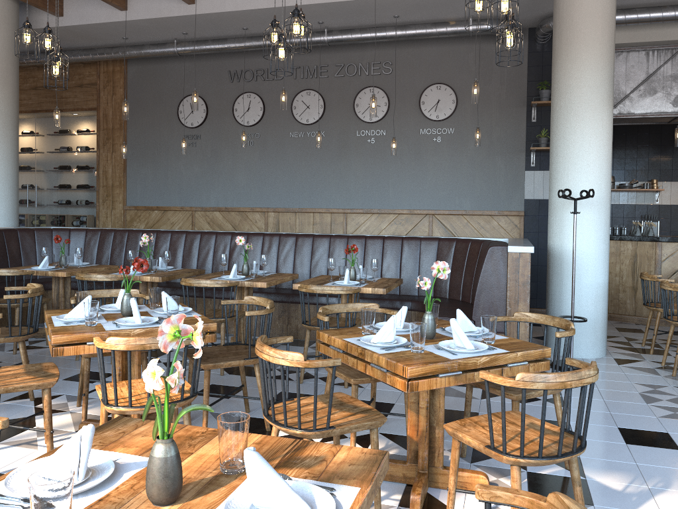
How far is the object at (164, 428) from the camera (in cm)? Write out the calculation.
Endpoints: (174, 314), (178, 497)
True span ≈ 39.9 cm
Span in pixels = √((178 − 174)² + (497 − 314)²) = 183 px
Focal length ≈ 590 px
Depth = focal length × true span ÷ span in pixels = 590 × 39.9 ÷ 183 = 128.6 cm
